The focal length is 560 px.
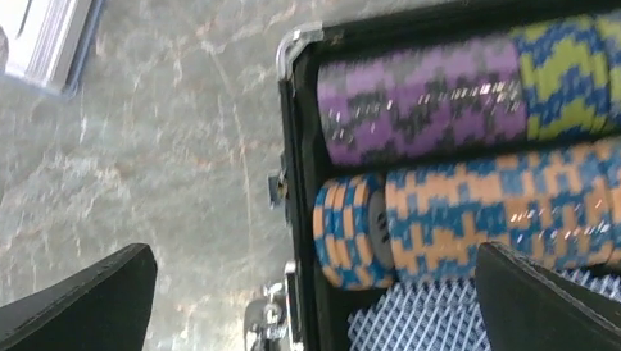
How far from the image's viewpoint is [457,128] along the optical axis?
18.4cm

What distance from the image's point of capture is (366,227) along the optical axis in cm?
18.3

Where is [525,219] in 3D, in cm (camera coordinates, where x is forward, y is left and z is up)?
(17.0, -6.7, -1.4)

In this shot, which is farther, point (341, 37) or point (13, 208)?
point (13, 208)

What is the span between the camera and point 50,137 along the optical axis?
0.274m

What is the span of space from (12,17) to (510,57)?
22.5 cm

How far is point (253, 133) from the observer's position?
24.6 centimetres

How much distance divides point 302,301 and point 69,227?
134 millimetres

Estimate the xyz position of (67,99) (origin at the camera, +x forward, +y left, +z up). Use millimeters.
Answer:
(275, 120, 37)

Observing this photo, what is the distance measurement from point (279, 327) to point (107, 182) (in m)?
0.107

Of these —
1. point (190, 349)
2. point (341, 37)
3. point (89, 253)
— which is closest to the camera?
point (341, 37)

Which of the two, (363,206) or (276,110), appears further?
(276,110)

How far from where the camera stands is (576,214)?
0.547ft

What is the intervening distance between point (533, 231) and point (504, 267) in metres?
0.048

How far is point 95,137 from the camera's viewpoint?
268mm

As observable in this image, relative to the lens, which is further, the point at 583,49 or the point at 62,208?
the point at 62,208

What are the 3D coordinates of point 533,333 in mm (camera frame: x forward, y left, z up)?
(110, -45, -32)

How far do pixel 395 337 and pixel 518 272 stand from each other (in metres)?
0.076

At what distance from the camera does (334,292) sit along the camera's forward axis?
19.3cm

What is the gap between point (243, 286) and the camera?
23.6cm

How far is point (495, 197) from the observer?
17.3cm

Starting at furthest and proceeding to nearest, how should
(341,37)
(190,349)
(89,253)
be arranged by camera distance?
1. (89,253)
2. (190,349)
3. (341,37)

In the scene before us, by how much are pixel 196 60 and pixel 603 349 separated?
218mm
